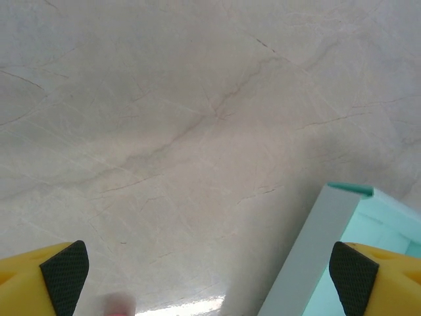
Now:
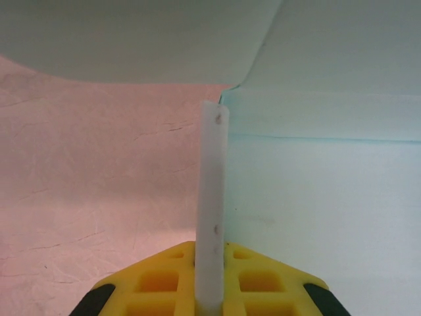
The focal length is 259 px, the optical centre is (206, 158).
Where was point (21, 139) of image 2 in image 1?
[145, 213]
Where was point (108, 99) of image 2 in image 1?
[214, 170]
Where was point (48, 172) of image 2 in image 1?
[170, 239]
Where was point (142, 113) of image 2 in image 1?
[242, 180]
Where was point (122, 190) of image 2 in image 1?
[230, 247]
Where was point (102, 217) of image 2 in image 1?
[216, 271]
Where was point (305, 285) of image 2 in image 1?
on the gripper
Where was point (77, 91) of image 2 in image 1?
[188, 165]
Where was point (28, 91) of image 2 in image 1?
[147, 169]
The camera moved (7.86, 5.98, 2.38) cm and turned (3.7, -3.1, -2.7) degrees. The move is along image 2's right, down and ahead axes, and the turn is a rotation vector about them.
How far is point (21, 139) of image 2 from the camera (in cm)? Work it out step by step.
In image 1: (145, 213)
Lens distortion: small
Without the rotation = (145, 213) rotated by (-3.7, 3.1, 2.7) degrees = (156, 227)
Parallax in x = 156 − 21 = 135 px
Pixels from centre = 156 − 206 = -50 px
Depth = (focal length × move right − pixels from centre × move ahead) ÷ parallax = (259 × 7.86 − (-50) × 2.38) ÷ 135 = (2035.74 − (-119)) ÷ 135 = 2154.74 ÷ 135 = 16.0 cm
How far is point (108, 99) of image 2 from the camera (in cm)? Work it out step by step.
In image 1: (214, 170)
Lens distortion: small
Without the rotation = (214, 170) rotated by (-3.7, 3.1, 2.7) degrees = (227, 188)
Parallax in x = 227 − 108 = 119 px
Pixels from centre = 227 − 206 = 21 px
Depth = (focal length × move right − pixels from centre × move ahead) ÷ parallax = (259 × 7.86 − 21 × 2.38) ÷ 119 = (2035.74 − 49.98) ÷ 119 = 1985.76 ÷ 119 = 16.7 cm
